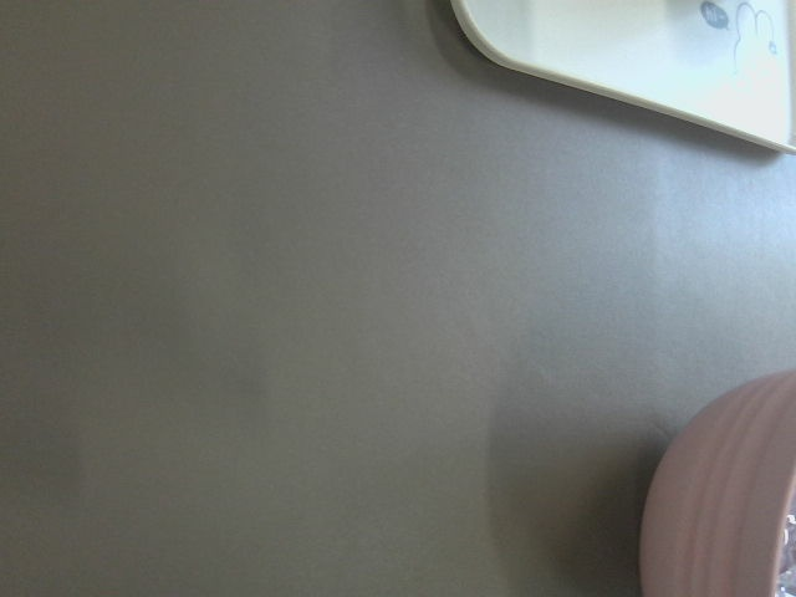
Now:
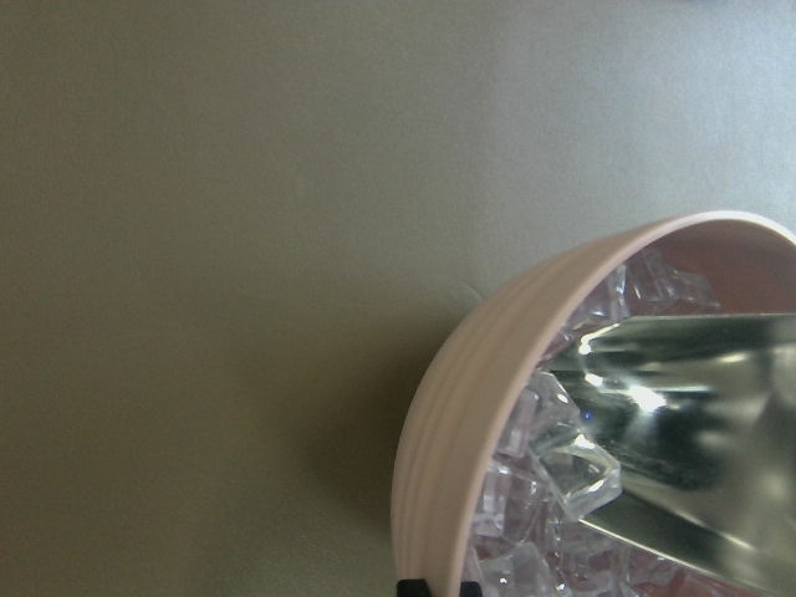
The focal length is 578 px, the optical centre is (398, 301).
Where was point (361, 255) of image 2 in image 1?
[623, 385]
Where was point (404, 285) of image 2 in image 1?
[650, 401]
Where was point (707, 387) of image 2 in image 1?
out of view
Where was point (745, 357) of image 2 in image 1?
out of view
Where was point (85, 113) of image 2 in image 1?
[468, 327]
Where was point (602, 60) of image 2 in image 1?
[740, 207]
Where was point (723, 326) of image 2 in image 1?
out of view
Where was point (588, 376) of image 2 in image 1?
out of view
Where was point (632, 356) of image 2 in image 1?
out of view
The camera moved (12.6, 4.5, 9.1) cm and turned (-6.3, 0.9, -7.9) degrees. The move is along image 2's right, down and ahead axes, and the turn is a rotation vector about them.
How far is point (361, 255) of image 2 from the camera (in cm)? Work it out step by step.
In image 1: (623, 385)
Lens distortion: small
Without the rotation = (623, 385) rotated by (6.3, -0.9, 7.9) degrees = (601, 350)
Disparity in x = 601 − 361 = 240 px
Pixels from centre = 601 − 398 = 203 px
Depth = (focal length × move right − pixels from centre × move ahead) / disparity = (578 × 12.6 − 203 × 9.1) / 240 = (7282.8 − 1847.3) / 240 = 5435.5 / 240 = 22.6 cm
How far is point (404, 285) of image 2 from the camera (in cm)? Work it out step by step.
In image 1: (650, 401)
Lens distortion: small
Without the rotation = (650, 401) rotated by (6.3, -0.9, 7.9) degrees = (624, 368)
Disparity in x = 624 − 404 = 220 px
Pixels from centre = 624 − 398 = 226 px
Depth = (focal length × move right − pixels from centre × move ahead) / disparity = (578 × 12.6 − 226 × 9.1) / 220 = (7282.8 − 2056.6) / 220 = 5226.2 / 220 = 23.8 cm
